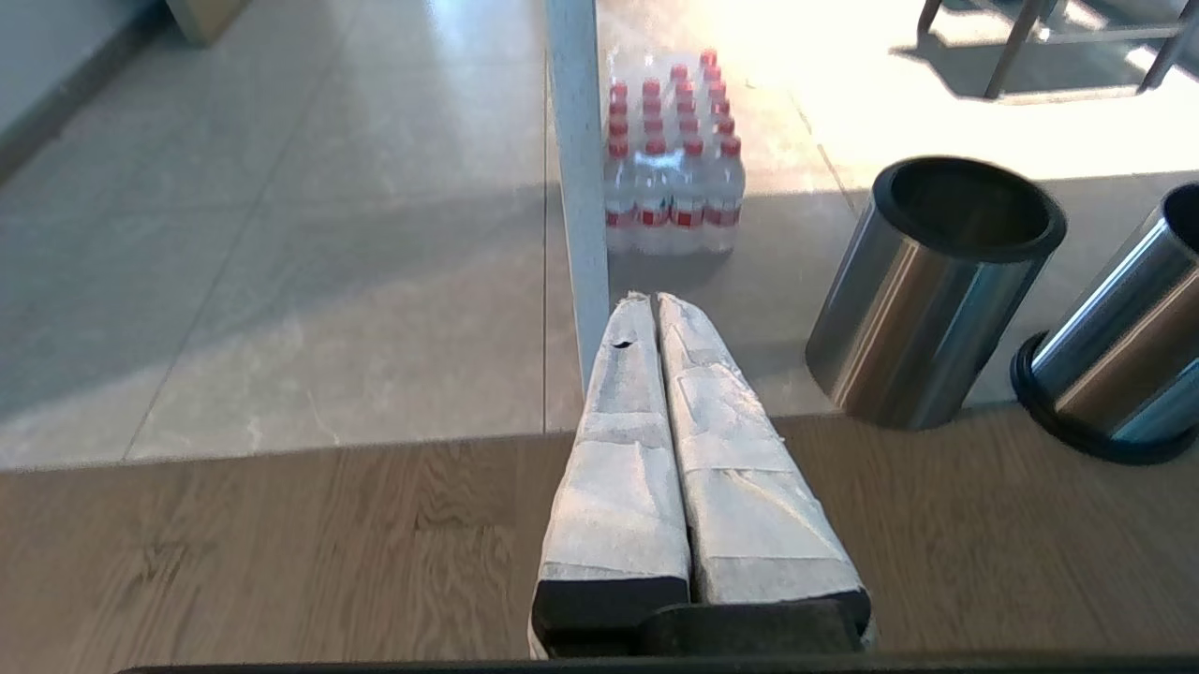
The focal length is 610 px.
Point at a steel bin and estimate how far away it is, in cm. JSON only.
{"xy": [924, 290], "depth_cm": 70.8}
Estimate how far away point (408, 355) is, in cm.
100.8
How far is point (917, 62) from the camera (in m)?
1.632
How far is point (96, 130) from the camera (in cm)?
154.5
